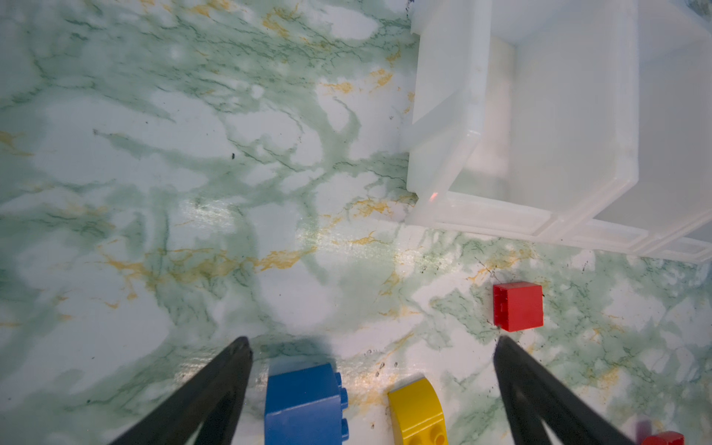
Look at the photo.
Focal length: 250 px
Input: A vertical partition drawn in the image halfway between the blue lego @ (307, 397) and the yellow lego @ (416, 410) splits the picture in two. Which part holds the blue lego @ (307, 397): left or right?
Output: Left.
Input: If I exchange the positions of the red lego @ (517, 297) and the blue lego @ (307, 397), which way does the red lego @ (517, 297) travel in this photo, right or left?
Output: Left.
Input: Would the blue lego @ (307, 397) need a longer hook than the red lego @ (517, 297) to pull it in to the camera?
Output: No.
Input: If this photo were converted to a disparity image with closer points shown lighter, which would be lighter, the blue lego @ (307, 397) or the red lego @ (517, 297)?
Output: The blue lego.
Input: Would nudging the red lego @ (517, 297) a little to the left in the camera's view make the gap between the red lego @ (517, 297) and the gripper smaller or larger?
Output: Smaller.
